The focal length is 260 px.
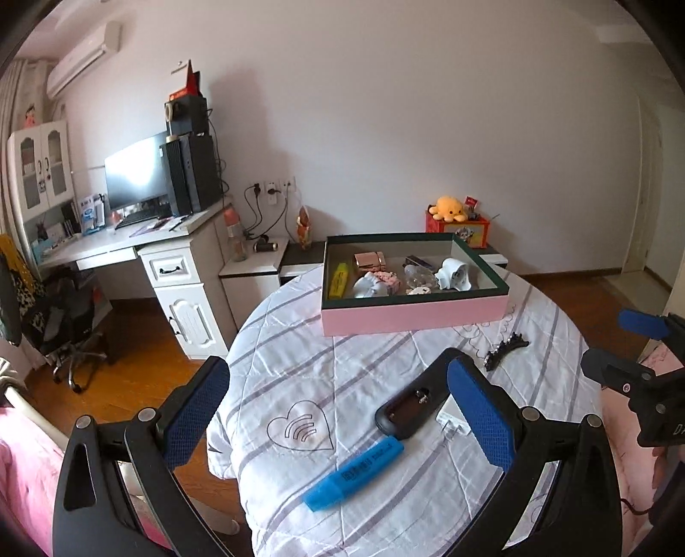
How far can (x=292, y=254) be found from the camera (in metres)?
1.361

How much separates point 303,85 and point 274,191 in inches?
24.01

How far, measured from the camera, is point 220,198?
4.136ft

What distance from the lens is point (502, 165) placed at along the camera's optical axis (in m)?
1.274

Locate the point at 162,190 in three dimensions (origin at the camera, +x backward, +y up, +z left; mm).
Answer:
(-1147, 499, 941)

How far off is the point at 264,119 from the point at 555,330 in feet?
4.772

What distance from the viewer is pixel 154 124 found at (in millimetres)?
1094

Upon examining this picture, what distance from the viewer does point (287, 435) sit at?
0.227m

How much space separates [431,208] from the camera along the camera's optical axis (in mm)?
1302

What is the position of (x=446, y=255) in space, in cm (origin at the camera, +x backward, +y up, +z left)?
(-54.7, 5.9, -24.5)

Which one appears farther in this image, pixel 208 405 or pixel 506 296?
pixel 506 296

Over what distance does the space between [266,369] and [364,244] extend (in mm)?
331

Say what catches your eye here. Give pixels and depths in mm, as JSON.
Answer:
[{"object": "tabletop", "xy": [300, 343], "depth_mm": 346}, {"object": "blue highlighter", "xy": [354, 474], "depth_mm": 179}, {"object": "black remote", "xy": [418, 396], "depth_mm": 253}]

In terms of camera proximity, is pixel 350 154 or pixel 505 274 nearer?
pixel 505 274

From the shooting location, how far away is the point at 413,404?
245 mm

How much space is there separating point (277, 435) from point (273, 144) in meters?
1.362

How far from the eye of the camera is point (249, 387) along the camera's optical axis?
282mm

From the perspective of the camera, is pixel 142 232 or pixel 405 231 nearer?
pixel 142 232
